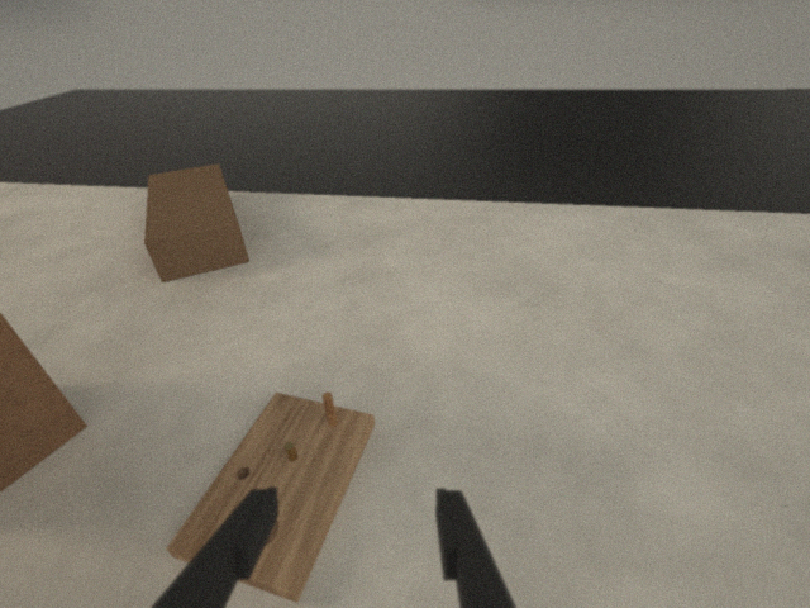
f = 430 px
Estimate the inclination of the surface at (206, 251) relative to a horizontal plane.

90 degrees

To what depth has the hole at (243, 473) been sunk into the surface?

0.6cm

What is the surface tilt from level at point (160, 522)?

0 degrees

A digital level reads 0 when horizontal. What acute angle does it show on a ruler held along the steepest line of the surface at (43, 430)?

90 degrees

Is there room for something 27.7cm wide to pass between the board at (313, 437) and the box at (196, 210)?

nope

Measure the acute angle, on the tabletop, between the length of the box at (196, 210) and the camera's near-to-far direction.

23 degrees

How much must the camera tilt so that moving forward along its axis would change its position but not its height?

37 degrees

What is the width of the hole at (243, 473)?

0.6cm

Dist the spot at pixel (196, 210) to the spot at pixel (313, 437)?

23.4cm

